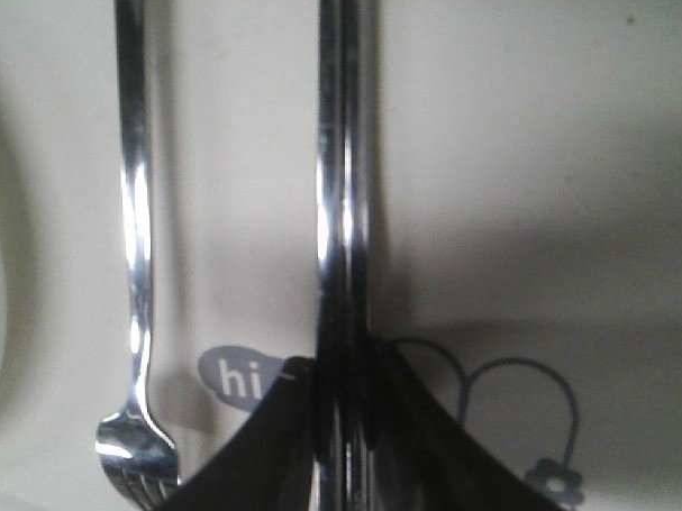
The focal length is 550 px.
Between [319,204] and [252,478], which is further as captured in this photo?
[319,204]

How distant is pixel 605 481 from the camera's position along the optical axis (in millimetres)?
116

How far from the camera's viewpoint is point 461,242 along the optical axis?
111mm

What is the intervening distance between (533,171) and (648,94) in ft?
0.071

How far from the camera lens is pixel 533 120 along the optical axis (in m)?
0.100

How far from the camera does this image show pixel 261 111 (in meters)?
0.116

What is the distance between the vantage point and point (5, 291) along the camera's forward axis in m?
0.151

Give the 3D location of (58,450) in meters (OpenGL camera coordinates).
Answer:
(-0.085, -0.059, -0.168)

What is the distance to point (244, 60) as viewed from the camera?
0.114 m

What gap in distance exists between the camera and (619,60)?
93 millimetres

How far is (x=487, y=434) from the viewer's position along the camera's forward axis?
121mm

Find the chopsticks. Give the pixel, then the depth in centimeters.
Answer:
[341, 192], 11.4 centimeters

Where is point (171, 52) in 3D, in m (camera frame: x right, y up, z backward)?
(-0.036, 0.043, -0.118)

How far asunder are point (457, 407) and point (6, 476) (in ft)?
0.495

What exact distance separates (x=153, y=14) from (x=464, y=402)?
0.106 m

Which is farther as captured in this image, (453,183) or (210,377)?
(210,377)

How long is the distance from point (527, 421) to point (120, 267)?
0.334ft

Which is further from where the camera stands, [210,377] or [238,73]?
[210,377]
